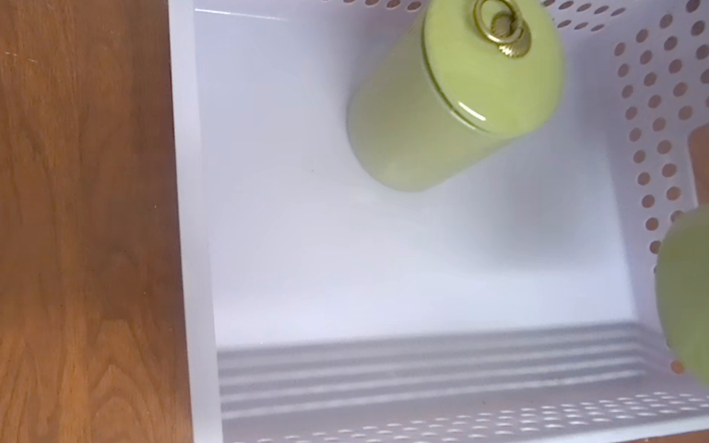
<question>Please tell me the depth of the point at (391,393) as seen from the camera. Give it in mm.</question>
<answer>297 mm.</answer>
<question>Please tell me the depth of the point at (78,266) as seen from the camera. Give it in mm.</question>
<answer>236 mm.</answer>
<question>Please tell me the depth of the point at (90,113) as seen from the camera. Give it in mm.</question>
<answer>258 mm.</answer>
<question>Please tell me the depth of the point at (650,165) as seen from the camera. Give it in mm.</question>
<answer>409 mm.</answer>
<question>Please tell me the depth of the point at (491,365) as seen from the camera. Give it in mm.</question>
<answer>332 mm.</answer>
